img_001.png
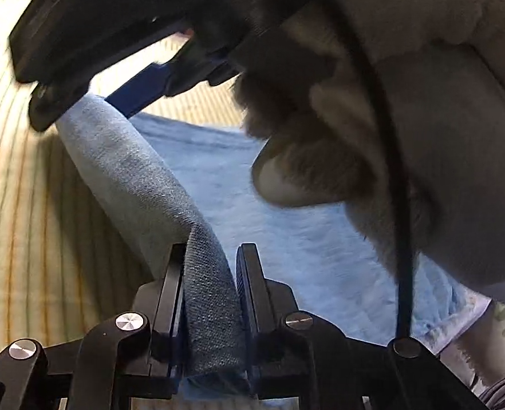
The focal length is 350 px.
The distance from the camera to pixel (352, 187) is 0.086m.
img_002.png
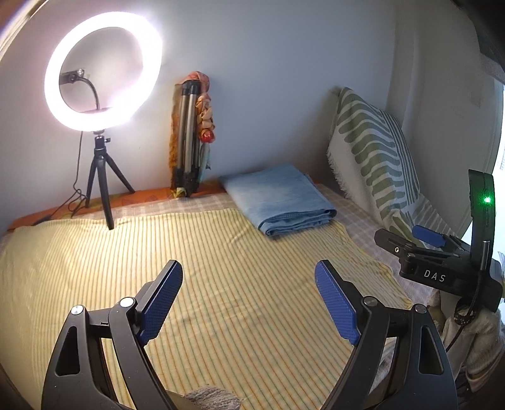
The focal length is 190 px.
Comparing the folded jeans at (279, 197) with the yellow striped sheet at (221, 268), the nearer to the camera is the yellow striped sheet.
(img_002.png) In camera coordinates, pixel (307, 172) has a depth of 0.811m.
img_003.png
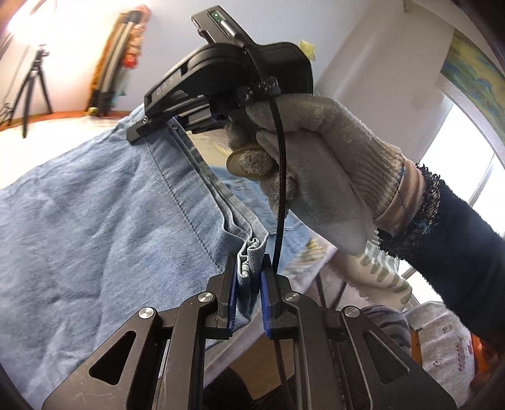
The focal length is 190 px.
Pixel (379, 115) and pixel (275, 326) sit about 1.563m from each other.
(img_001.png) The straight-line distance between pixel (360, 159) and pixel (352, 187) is 0.008m.
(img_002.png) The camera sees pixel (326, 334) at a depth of 0.232m.
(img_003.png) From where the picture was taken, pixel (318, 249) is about 0.354m away.
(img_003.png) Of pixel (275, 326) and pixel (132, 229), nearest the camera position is pixel (275, 326).
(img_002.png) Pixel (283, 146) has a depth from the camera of 0.669m.
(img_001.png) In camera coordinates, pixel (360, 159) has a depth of 0.082m.
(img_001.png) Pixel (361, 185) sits 0.085m from the camera.
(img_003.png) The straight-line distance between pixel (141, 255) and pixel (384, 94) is 1.611m.
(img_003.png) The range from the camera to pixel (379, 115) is 1.065m.
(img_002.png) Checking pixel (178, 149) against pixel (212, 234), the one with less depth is pixel (212, 234).
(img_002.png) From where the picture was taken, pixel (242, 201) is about 0.476m away.
